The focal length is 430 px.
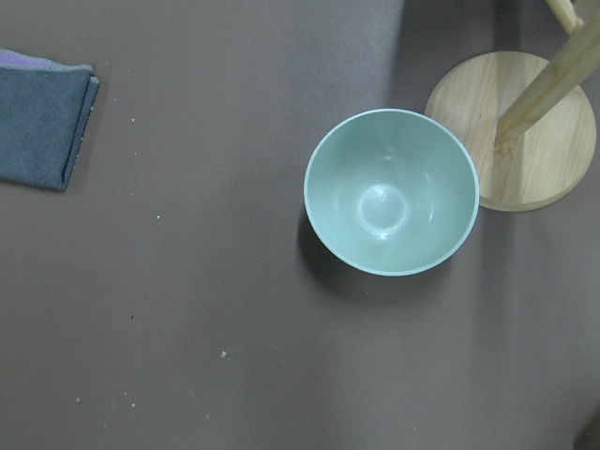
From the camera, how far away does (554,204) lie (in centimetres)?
38.0

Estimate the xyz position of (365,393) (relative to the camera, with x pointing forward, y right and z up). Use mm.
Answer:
(360, 53, -141)

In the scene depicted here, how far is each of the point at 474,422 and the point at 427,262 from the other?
0.462ft

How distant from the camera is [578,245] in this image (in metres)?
0.372

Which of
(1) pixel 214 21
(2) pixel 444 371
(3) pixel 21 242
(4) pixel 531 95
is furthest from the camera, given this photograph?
(1) pixel 214 21

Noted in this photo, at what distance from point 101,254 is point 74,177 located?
0.081m

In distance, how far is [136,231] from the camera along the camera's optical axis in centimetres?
40.0

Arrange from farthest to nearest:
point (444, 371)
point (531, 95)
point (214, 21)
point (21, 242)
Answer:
point (214, 21)
point (21, 242)
point (444, 371)
point (531, 95)

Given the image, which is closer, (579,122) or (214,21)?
(579,122)

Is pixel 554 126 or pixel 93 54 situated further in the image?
pixel 93 54

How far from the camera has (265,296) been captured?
14.99 inches

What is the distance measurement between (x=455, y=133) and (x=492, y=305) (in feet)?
0.502

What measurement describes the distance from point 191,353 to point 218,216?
4.86 inches

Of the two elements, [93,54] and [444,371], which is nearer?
[444,371]

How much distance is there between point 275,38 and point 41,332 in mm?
351

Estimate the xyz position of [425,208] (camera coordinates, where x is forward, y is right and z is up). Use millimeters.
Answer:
(370, 106, 13)

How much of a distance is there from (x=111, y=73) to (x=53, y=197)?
0.135 metres

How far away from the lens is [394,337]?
14.45 inches

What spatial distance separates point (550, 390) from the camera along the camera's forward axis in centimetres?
35.1

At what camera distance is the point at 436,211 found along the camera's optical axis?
36.2 centimetres

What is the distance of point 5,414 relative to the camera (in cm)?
37.6

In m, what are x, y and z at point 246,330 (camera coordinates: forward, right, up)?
(0.376, -0.048, -0.093)

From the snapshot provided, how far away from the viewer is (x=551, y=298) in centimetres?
36.5
